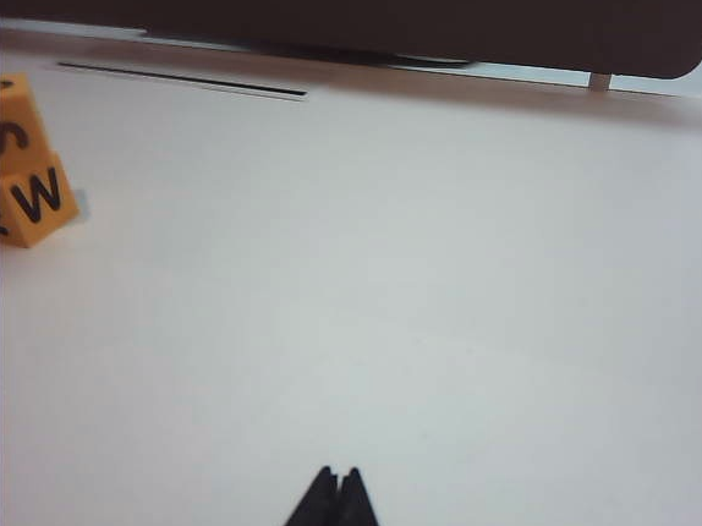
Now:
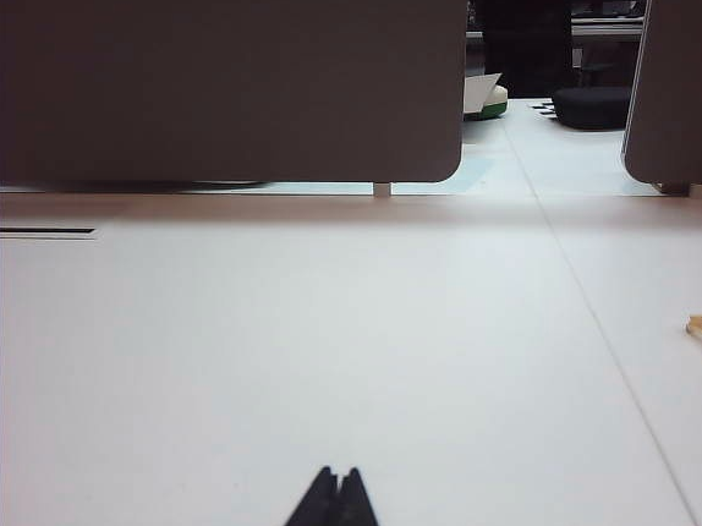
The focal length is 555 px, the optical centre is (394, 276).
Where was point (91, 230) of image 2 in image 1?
[304, 93]
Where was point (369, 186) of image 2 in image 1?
[586, 77]
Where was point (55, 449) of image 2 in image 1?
[299, 285]
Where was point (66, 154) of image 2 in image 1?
[283, 15]
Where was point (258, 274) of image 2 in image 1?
[470, 155]
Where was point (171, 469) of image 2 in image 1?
[406, 322]
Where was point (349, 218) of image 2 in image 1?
[562, 109]
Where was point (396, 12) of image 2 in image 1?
out of view
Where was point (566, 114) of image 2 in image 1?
out of view
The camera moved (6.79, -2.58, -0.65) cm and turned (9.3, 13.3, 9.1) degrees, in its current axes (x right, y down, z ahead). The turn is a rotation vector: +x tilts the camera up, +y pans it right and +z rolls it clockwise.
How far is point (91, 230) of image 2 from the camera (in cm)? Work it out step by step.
Match in image 1: (304, 93)
Lens distortion: small
Corrected for the turn = (304, 93) rotated by (-9.3, -13.3, -9.1) degrees = (148, 206)
Disparity in x = 148 - 91 = 57 px
Pixels from centre = 148 - 394 = -246 px
Depth = (focal length * move right - pixels from centre * move ahead) / disparity = (555 * 6.79 - (-246) * (-0.65)) / 57 = (3768.45 - 159.9) / 57 = 3608.55 / 57 = 63.3 cm
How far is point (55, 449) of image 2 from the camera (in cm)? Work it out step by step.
Match in image 1: (299, 285)
Lens distortion: small
Corrected for the turn = (299, 285) rotated by (-9.3, -13.3, -9.1) degrees = (166, 407)
Disparity in x = 166 - 55 = 111 px
Pixels from centre = 166 - 394 = -228 px
Depth = (focal length * move right - pixels from centre * move ahead) / disparity = (555 * 6.79 - (-228) * (-0.65)) / 111 = (3768.45 - 148.2) / 111 = 3620.25 / 111 = 32.6 cm
